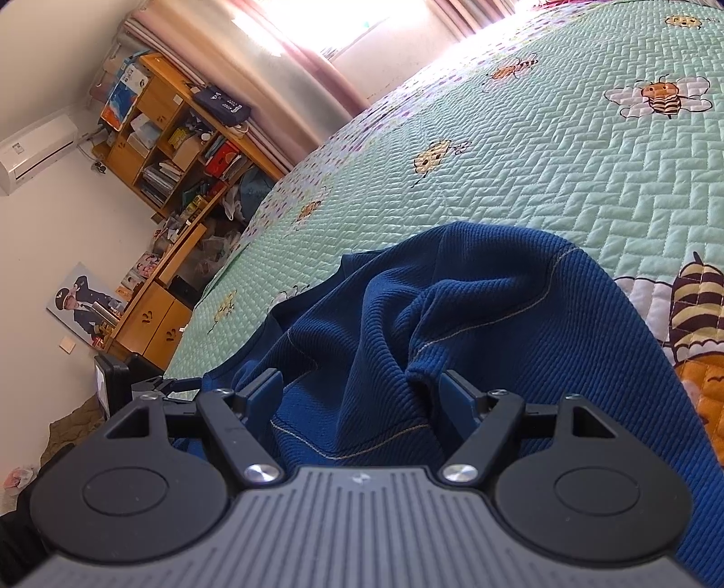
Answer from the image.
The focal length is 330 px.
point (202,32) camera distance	1631 mm
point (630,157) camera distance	197 mm
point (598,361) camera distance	134 mm
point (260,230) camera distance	1173 mm
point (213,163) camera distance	2068 mm
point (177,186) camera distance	2161 mm
